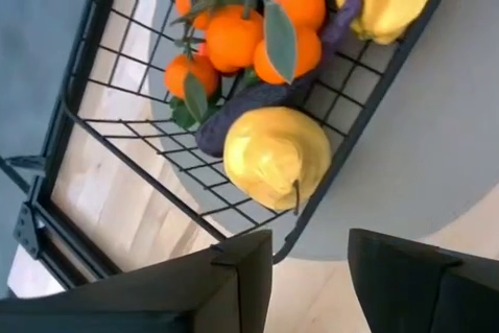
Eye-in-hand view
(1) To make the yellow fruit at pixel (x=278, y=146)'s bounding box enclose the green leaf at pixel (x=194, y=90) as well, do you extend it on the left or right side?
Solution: left
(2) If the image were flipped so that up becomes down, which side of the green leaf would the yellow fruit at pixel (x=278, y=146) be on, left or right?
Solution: right
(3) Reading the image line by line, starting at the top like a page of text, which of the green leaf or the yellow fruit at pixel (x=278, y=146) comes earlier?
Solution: the green leaf
